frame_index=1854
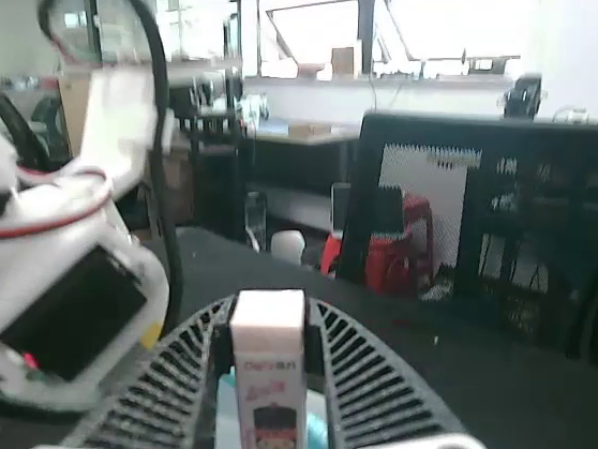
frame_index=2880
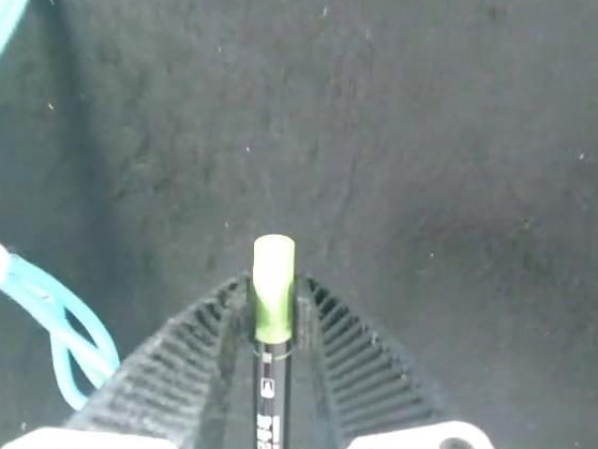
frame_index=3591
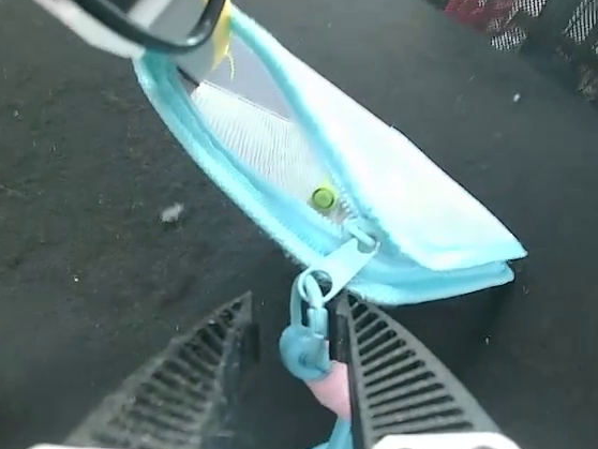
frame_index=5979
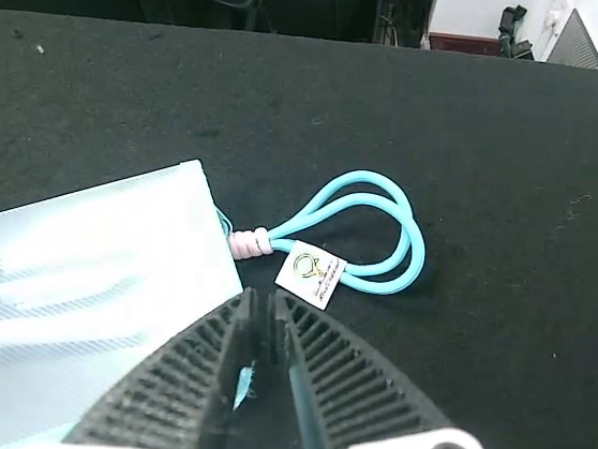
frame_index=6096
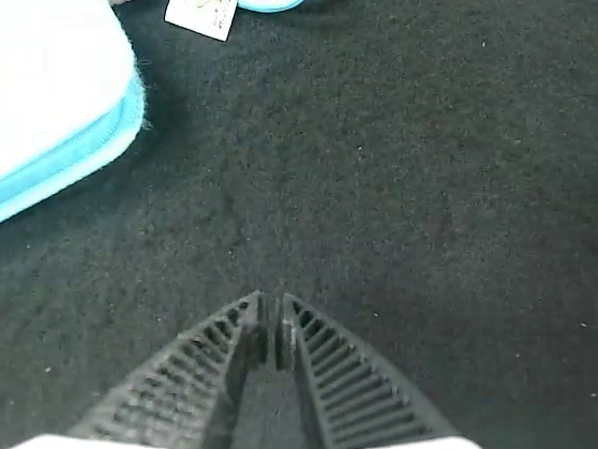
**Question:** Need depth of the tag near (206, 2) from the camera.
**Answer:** 21.3 cm

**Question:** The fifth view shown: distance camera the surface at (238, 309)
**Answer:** 12.3 cm

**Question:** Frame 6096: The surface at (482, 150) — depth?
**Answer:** 18.7 cm

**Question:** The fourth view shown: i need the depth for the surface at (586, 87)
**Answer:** 33.3 cm

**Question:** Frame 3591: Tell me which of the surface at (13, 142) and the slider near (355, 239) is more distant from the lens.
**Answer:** the surface at (13, 142)

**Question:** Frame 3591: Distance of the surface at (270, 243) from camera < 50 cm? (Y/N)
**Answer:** Y

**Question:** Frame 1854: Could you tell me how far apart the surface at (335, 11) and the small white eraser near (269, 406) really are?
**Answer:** 269.2 cm

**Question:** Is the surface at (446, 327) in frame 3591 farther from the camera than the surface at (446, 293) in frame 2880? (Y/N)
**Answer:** Y

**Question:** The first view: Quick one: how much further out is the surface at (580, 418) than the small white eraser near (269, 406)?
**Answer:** 22.3 cm

